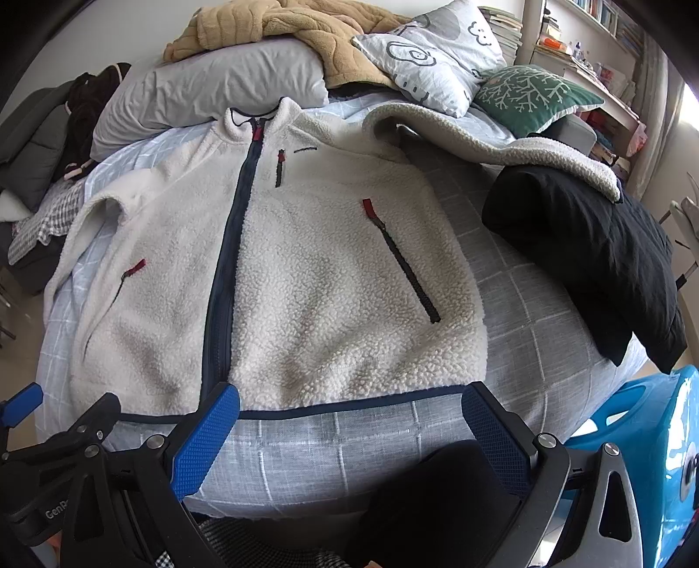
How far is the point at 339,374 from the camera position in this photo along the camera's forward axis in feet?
0.673

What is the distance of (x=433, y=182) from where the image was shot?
14.17 inches

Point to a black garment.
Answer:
(589, 253)

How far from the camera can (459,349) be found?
208mm

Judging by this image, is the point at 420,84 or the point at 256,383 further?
the point at 420,84

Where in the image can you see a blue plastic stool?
[646,437]

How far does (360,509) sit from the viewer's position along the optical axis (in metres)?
0.201

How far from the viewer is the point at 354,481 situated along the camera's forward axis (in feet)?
0.657

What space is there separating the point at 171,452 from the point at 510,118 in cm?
87.4

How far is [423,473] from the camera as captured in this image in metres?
0.189

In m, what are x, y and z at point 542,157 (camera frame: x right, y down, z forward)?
(0.193, -0.149, 0.189)

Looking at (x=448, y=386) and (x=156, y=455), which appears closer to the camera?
(x=156, y=455)

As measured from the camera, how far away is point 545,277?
0.248 meters

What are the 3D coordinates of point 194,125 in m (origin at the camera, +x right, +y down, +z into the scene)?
(-0.438, -0.504, 0.529)

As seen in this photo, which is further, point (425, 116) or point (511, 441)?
point (425, 116)

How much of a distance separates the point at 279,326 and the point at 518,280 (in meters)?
0.258

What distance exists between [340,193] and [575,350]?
36.1 cm

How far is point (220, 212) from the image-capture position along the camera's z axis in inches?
13.64

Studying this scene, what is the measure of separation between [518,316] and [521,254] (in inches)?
3.15
